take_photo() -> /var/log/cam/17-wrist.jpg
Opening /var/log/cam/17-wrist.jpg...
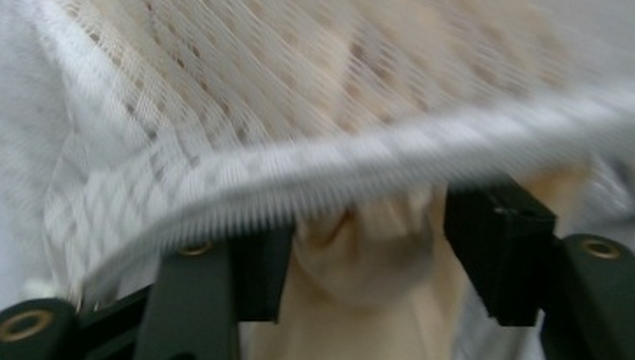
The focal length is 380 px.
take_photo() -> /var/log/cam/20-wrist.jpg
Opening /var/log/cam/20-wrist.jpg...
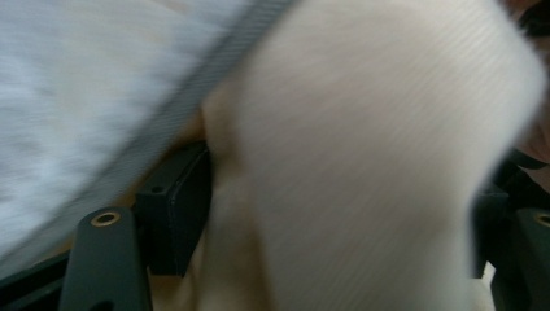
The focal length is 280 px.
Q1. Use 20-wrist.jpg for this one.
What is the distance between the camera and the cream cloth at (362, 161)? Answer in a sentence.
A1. In camera coordinates, the cream cloth at (362, 161) has a depth of 0.073 metres.

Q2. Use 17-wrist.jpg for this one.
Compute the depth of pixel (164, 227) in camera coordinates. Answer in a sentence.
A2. The distance between the lens and pixel (164, 227) is 0.076 metres.

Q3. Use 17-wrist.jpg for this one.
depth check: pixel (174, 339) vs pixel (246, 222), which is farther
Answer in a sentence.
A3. Of pixel (174, 339) and pixel (246, 222), the more remote from the camera is pixel (246, 222).

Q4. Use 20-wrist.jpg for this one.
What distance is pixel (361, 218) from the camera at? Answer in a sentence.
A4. The camera's distance to pixel (361, 218) comes out to 0.073 metres.

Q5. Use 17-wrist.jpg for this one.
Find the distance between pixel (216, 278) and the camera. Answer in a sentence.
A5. The depth of pixel (216, 278) is 0.065 metres.

